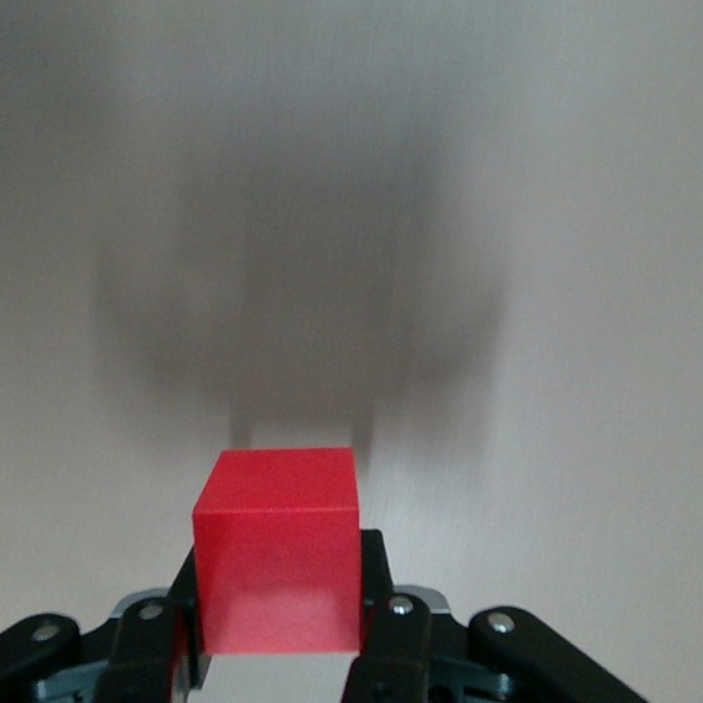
A grasp on the bright red matte cube at (276, 513) requires a jaw opening of about 3.7 cm.
Measured from the camera, the bright red matte cube at (276, 513) is 12.6 cm away.
